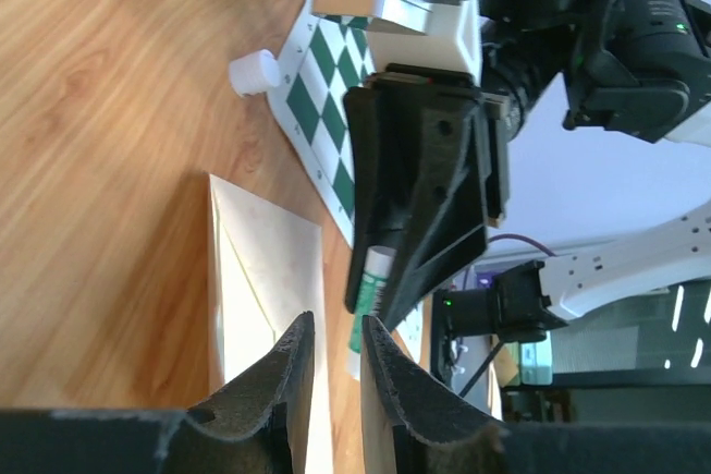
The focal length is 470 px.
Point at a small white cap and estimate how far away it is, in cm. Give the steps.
Location: (253, 73)
Endpoints: (231, 82), (278, 65)
Size in pixels = √((278 - 231)² + (82 - 65)²) = 50 px
Physical size ≈ 2.6 cm
Depth = focal length · physical size / size in pixels = 470 · 2.6 / 50 = 24.4 cm
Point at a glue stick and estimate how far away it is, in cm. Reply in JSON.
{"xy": [370, 294], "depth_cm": 25.7}
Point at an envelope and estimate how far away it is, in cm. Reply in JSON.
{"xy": [270, 262], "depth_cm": 25.8}
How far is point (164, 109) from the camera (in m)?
0.197
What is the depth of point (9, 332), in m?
0.129
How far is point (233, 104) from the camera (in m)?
0.246
